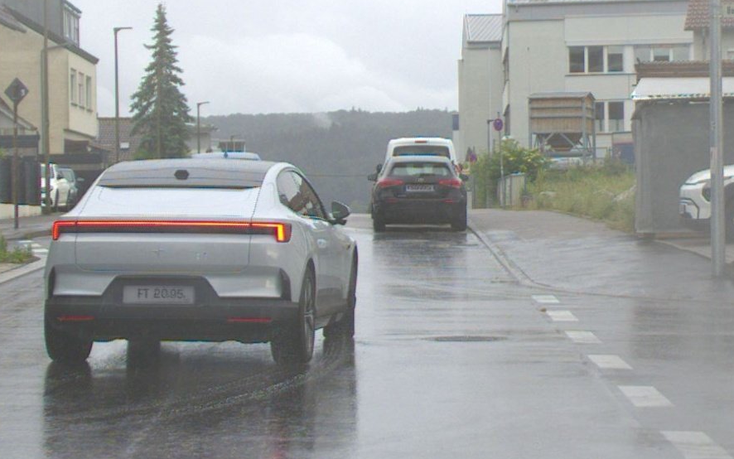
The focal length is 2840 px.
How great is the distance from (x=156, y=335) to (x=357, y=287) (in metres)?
2.91

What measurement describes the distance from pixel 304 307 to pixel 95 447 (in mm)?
1800

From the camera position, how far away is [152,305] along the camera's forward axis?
20.3 metres

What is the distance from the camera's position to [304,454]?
20491 mm

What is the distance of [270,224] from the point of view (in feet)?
67.3

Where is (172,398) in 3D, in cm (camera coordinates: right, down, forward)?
(-140, 121, 2053)

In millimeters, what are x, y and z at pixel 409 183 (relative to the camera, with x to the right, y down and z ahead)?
(813, -870, 53934)

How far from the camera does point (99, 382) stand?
21.2 m

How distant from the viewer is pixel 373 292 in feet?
78.1

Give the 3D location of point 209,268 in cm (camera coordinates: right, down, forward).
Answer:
(-113, 28, 2035)

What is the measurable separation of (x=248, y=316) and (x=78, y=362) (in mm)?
1488

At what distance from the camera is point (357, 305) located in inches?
897

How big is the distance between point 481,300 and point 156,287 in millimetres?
33533

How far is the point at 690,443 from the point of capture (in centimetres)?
1581

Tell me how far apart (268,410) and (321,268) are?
1136mm

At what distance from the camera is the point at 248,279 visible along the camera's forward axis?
2039cm

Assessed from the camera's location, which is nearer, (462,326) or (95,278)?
(95,278)

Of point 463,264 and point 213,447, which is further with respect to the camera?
point 463,264

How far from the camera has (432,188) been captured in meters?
53.5

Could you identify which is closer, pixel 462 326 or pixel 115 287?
pixel 115 287

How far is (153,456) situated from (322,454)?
123cm
